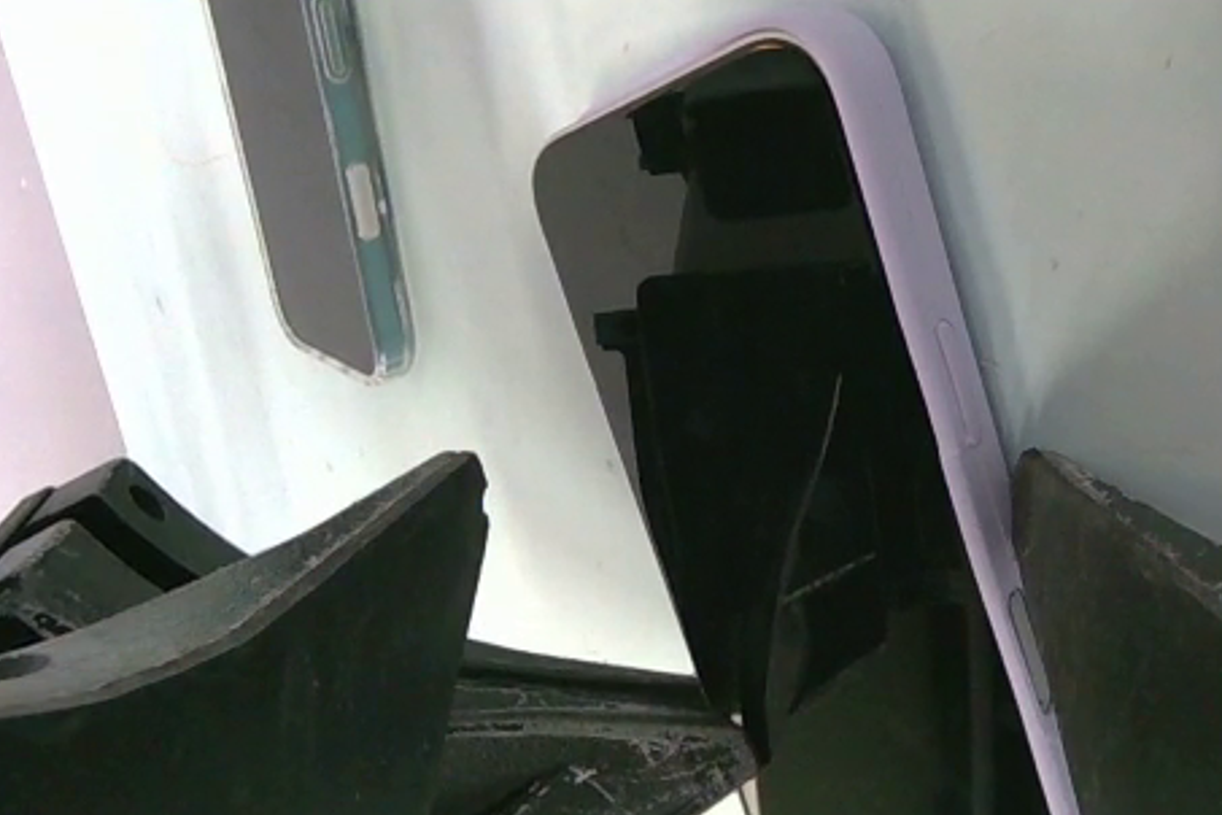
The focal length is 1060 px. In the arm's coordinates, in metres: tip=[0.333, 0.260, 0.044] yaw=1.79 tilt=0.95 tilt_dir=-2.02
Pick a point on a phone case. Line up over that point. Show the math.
Phone case: at (289, 76)
Going straight down, the gripper lands at: (837, 437)
Gap right in the image ≈ -0.188 m
Gap up in the image ≈ 0.041 m
Image right, in the arm's axes = (cos(yaw), sin(yaw)) = (cos(1.79), sin(1.79)) = (-0.217, 0.976)
Image up, in the arm's axes = (-sin(yaw), cos(yaw)) = (-0.976, -0.217)
Move = gap right * image right + gap up * image up = -0.188 * (-0.217, 0.976) + 0.041 * (-0.976, -0.217) = (0.001, -0.192) m
Goal = tip + move = (0.333, 0.260) + (0.001, -0.192) = (0.334, 0.068) m
Length of the move = sqrt(0.001^2 + (-0.192)^2) = 0.192 m
Already lined up (within 0.02 m)? 0.192 >= 0.02, so no
